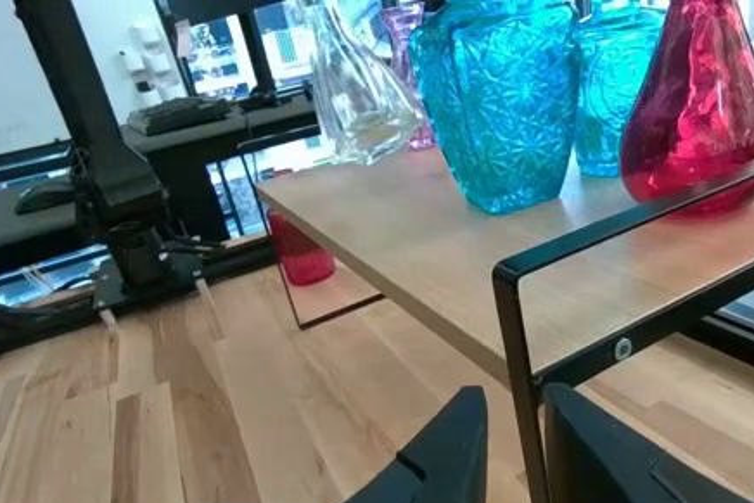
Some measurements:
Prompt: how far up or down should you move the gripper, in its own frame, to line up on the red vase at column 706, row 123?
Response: up by 1.9 in

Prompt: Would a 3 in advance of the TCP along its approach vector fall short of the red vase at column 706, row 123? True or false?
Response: true

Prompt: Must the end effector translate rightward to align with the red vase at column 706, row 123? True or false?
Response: true

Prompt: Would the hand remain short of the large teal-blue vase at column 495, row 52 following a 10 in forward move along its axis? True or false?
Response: false

